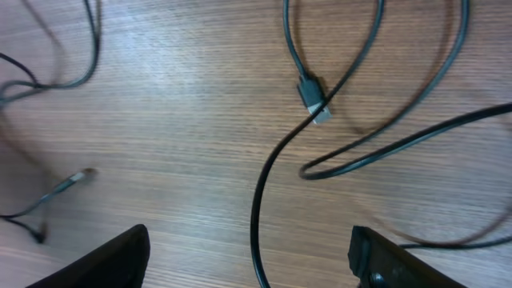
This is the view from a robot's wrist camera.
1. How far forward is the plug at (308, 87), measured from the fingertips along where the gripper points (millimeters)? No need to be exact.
104
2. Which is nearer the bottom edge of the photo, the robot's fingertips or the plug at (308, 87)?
the robot's fingertips
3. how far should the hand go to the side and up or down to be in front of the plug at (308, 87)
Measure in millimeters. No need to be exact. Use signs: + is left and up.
(-37, +32)
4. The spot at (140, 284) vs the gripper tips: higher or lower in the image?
lower
